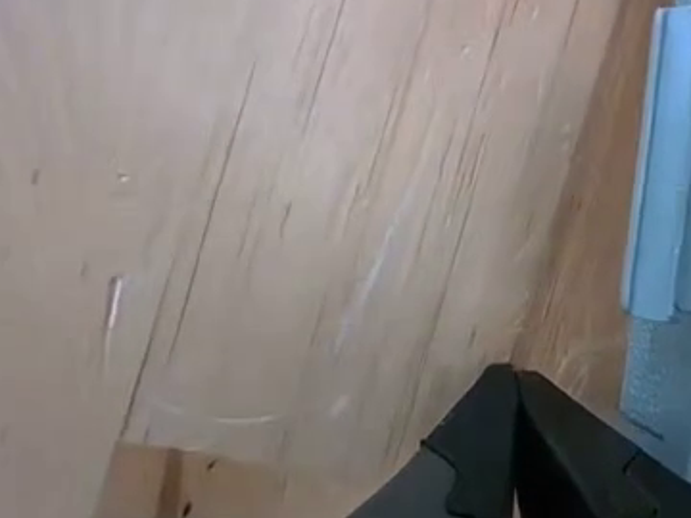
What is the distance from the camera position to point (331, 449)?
0.327ft

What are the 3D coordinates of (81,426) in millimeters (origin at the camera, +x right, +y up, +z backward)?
(-35, -23, -90)

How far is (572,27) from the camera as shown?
105 mm

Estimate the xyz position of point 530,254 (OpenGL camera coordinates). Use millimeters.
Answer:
(33, 1, -106)

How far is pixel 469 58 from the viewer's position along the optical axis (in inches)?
3.96

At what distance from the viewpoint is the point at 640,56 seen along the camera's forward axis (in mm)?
109

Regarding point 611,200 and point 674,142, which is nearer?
point 674,142

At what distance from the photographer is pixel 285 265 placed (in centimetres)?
9.6

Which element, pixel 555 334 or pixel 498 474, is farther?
pixel 555 334

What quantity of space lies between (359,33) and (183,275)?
0.144 feet

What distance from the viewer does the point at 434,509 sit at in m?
0.06

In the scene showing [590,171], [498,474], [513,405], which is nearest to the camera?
[498,474]

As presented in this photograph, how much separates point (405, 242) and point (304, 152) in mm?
21

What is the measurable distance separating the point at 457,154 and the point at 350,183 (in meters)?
0.02

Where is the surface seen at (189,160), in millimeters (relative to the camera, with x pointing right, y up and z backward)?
(-21, 14, -91)

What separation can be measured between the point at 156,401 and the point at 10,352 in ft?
0.06

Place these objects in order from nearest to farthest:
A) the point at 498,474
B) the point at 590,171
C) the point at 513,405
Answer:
the point at 498,474 < the point at 513,405 < the point at 590,171

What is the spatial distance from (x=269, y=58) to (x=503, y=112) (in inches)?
1.51

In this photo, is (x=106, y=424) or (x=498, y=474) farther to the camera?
(x=106, y=424)

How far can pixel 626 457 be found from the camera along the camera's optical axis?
67mm

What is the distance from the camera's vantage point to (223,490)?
9.6 cm

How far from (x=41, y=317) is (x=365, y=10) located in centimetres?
6.2

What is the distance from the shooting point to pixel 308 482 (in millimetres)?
99
